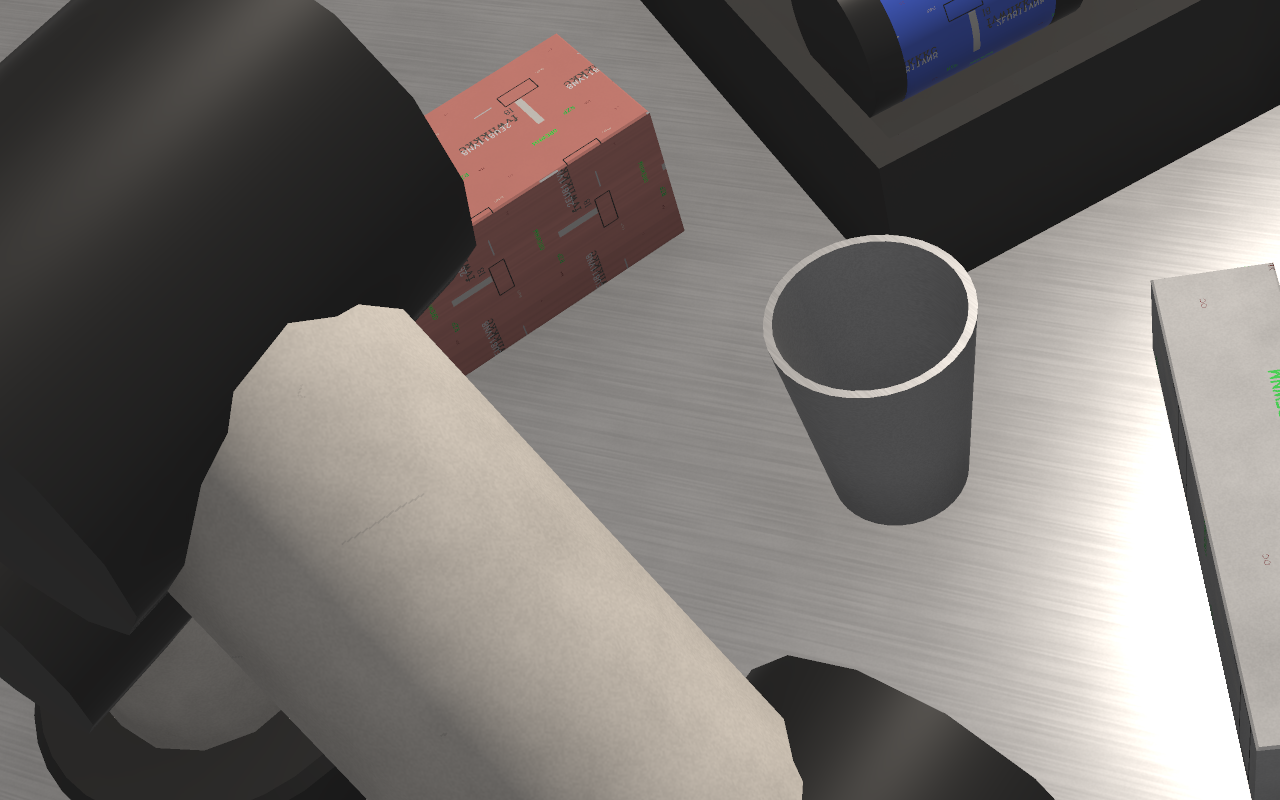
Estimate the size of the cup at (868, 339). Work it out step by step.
True size ~ 10.1 cm
Opposite edges: (859, 516), (874, 235)
Size in the image = sqrt((874 - 859)**2 + (516 - 235)**2) = 281 px
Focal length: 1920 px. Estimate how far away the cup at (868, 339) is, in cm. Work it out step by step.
Depth = focal length * true size / size in the image = 1920 * 10.1 / 281 = 69.0 cm
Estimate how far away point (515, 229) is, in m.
0.738
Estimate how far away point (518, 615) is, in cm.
39.8
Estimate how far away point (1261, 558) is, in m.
0.594
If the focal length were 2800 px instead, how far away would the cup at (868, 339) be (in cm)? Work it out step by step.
Depth = focal length * true size / size in the image = 2800 * 10.1 / 281 = 100.6 cm
